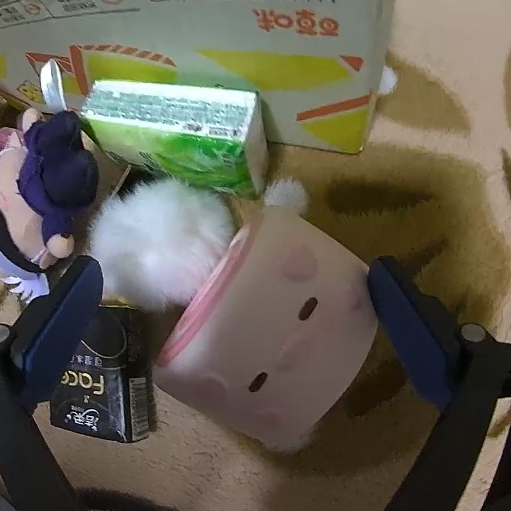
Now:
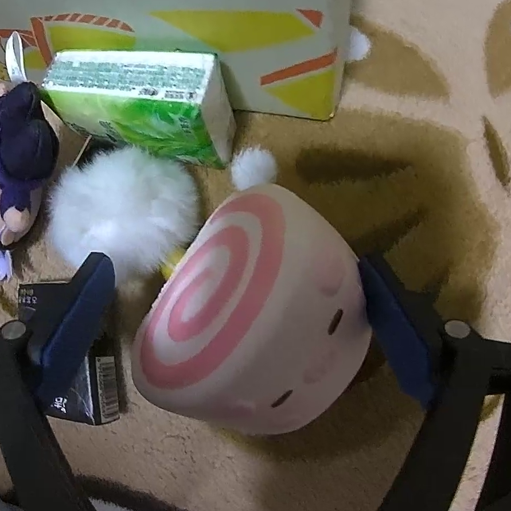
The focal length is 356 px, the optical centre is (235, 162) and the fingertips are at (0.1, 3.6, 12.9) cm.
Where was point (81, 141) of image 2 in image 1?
[120, 170]
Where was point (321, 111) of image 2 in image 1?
[351, 145]
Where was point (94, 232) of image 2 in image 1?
[136, 260]
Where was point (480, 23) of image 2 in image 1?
[499, 55]
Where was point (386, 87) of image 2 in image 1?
[412, 121]
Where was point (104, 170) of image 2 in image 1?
[146, 201]
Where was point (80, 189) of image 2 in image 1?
[122, 219]
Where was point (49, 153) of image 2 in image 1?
[92, 183]
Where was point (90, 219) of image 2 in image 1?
[132, 248]
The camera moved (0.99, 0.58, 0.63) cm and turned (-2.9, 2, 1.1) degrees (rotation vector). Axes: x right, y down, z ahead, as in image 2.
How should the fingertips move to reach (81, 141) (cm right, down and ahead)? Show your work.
Same point in image 1: (120, 170)
Lens distortion: too large to triangulate
Depth ≈ 14.4 cm
Right of the camera ≈ -6.7 cm
Down from the camera ≈ -0.9 cm
From the fingertips = (right, down, depth) − fingertips = (-6.7, -0.9, 14.4) − (0.1, 3.6, 12.9) = (-6.8, -4.5, 1.5) cm
Between the fingers? no
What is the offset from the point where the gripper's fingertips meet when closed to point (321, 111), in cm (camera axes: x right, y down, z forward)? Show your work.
Same point in image 1: (351, 145)
Lens distortion: too large to triangulate
Depth ≈ 15.0 cm
Right of the camera = (x − centre x) × depth / focal length = (321 − 235) × 15.0 / 356 = 3.6 cm
Down from the camera = (y − centre y) × depth / focal length = (111 − 162) × 15.0 / 356 = -2.1 cm
From the fingertips = (right, down, depth) − fingertips = (3.6, -2.1, 15.0) − (0.1, 3.6, 12.9) = (3.5, -5.7, 2.1) cm
Between the fingers? no
